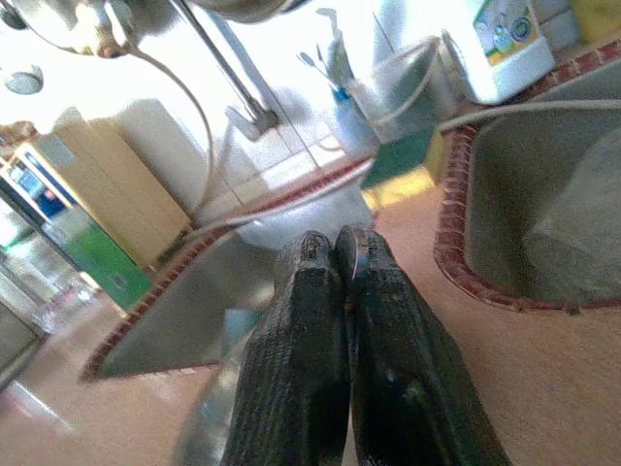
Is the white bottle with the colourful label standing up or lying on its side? Standing up
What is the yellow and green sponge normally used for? Scrubbing and washing dishes
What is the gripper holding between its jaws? Nothing
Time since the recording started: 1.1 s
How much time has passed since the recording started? 1.1 s
Give the depth of the counter seen at (543, 378) relative to the camera. Report lengths in inches. Roughly is fine. Just the number. 6
